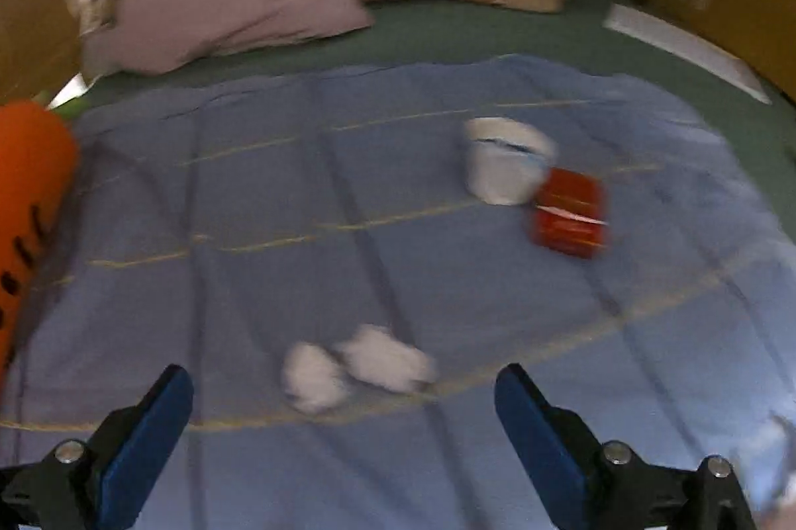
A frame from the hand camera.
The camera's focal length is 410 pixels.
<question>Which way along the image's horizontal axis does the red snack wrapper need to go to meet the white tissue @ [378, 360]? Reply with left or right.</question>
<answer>left</answer>
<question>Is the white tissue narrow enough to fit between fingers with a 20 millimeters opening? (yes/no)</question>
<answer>no</answer>
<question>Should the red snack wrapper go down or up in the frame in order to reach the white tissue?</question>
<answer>down</answer>
